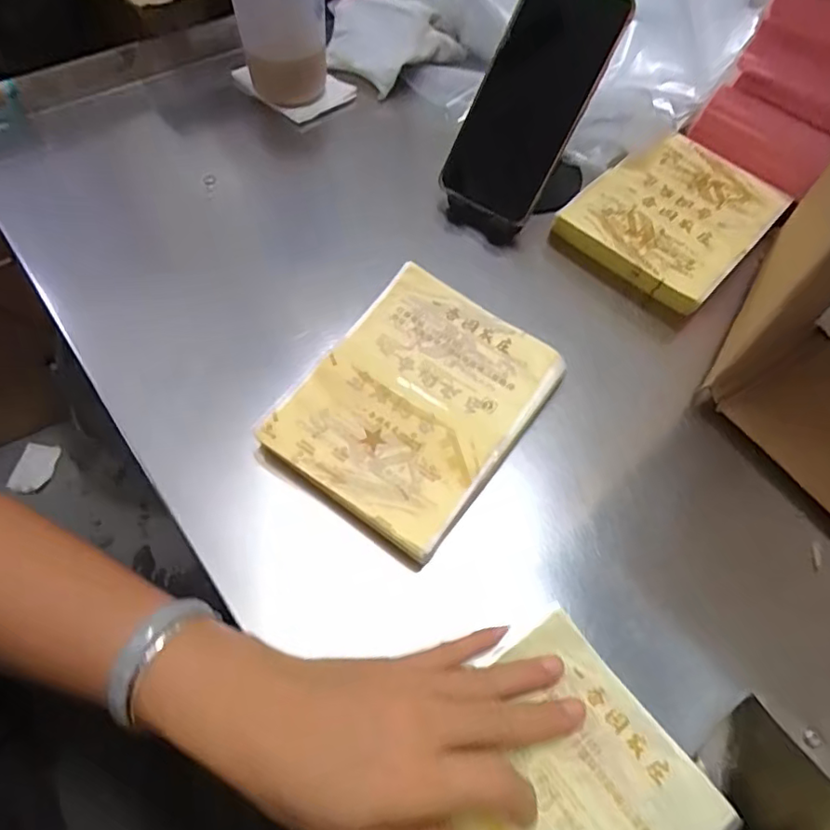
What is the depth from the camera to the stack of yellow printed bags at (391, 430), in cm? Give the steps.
Opposite edges: (488, 310), (342, 508)
Actual span across the line of sight ≈ 15.5 cm
Span in pixels = √((488 − 342)² + (508 − 310)²) = 246 px
Focal length ≈ 580 px
Depth = focal length × actual span / span in pixels = 580 × 15.5 / 246 = 36.5 cm
